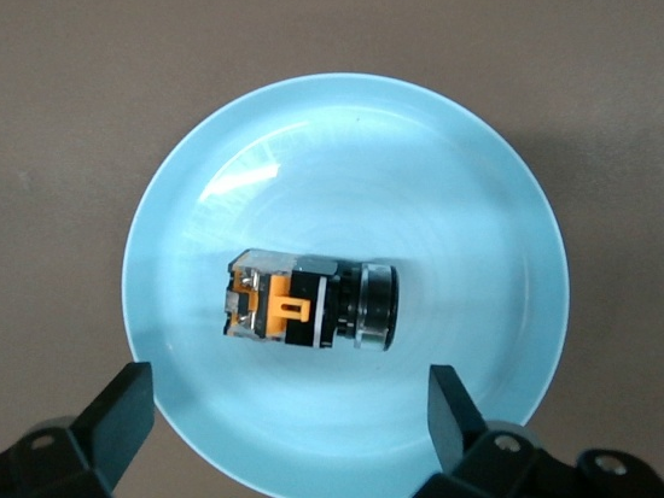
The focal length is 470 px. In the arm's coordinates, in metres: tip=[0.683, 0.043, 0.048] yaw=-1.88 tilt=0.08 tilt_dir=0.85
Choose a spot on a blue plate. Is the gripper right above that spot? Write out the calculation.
Blue plate: at (360, 167)
Where the gripper would land: (305, 344)
Offset right in the image: about 0.026 m
Offset up in the image: about 0.080 m
Image right, in the arm's axes = (cos(yaw), sin(yaw)) = (cos(-1.88), sin(-1.88)) = (-0.304, -0.953)
Image up, in the arm's axes = (-sin(yaw), cos(yaw)) = (0.953, -0.304)
Move = offset right * image right + offset up * image up = 0.026 * (-0.304, -0.953) + 0.080 * (0.953, -0.304) = (0.068, -0.049) m
Target = tip + move = (0.683, 0.043) + (0.068, -0.049) = (0.751, -0.006) m
Distance to move = sqrt(0.068^2 + (-0.049)^2) = 0.084 m
Lined up (within 0.02 m)? 0.084 >= 0.02, so no
